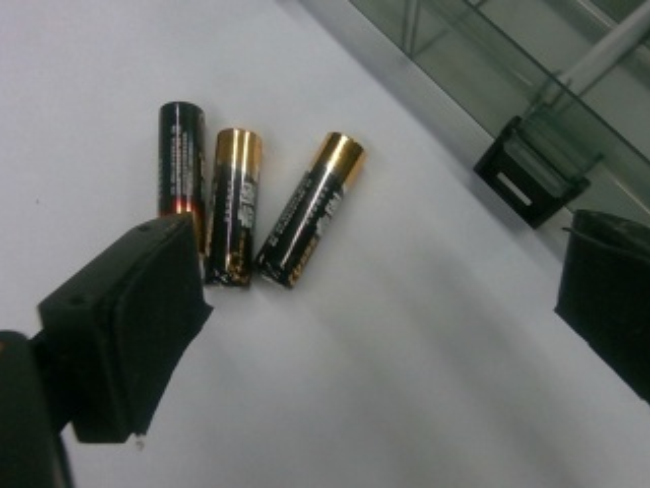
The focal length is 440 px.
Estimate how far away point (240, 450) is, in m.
0.13
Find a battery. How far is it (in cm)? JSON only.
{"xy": [228, 259], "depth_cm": 12.8}
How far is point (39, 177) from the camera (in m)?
0.15
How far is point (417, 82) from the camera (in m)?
0.15
